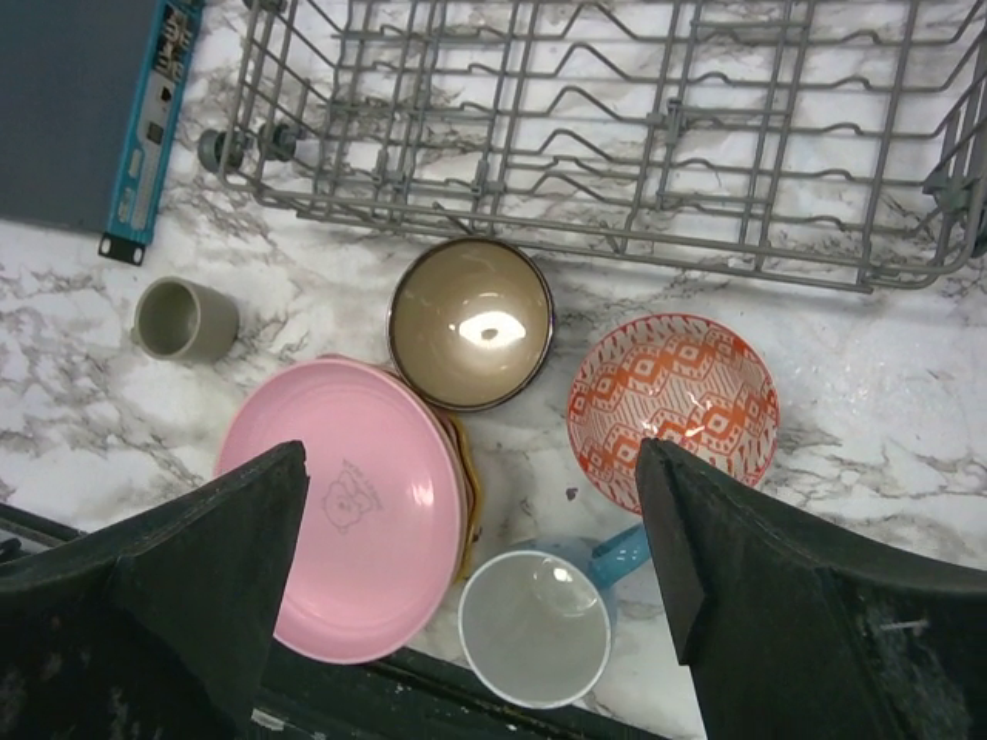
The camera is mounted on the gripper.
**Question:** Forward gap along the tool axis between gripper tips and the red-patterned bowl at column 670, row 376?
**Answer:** ~168 millimeters

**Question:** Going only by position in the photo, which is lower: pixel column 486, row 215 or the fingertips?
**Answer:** the fingertips

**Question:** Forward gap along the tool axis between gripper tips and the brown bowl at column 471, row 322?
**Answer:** ~227 millimeters

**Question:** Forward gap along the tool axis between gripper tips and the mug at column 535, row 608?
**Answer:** ~55 millimeters

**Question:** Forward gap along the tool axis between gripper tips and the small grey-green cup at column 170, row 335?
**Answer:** ~265 millimeters

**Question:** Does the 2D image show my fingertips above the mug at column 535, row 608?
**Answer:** yes

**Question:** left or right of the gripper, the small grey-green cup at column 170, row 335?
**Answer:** left

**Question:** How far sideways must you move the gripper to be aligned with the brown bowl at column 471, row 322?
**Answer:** left 12 millimeters

